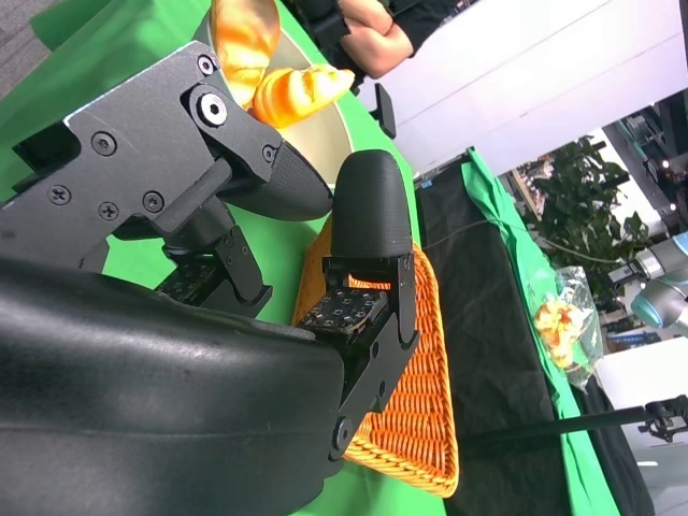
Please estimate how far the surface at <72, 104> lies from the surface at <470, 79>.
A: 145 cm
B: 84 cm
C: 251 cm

C

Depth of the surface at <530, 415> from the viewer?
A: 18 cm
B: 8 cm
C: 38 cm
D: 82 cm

D

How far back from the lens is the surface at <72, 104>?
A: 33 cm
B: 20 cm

A

